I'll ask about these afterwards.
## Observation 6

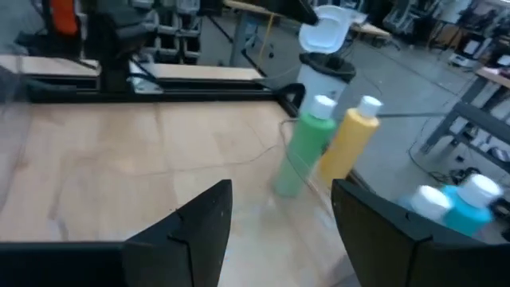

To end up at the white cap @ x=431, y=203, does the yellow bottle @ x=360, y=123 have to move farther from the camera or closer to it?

closer

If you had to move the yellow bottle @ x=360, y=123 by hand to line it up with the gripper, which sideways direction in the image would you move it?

left

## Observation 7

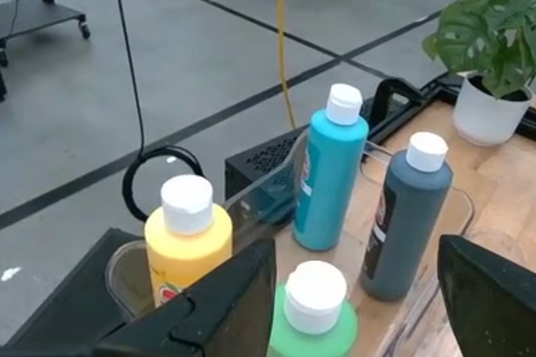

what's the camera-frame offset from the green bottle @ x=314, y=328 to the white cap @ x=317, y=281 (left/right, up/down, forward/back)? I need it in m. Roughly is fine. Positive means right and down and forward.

0.00, -0.02, 0.00

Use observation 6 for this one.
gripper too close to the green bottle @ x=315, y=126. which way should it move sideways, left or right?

left

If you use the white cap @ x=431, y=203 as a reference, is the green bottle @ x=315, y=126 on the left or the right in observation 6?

left

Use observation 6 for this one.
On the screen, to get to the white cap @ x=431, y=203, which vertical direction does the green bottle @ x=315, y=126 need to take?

down

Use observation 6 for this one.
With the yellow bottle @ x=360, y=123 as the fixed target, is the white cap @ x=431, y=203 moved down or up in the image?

up

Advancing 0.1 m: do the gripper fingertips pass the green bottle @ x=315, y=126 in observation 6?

No.

